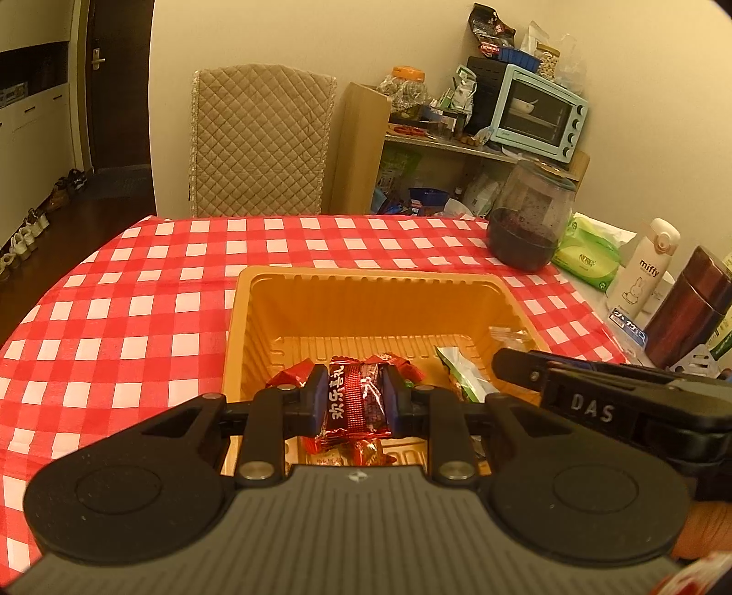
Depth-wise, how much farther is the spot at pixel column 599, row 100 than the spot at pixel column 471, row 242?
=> 38.9 centimeters
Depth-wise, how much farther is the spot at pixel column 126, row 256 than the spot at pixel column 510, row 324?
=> 6.1 centimeters
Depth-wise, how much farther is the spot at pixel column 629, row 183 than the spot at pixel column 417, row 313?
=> 55.0 centimeters
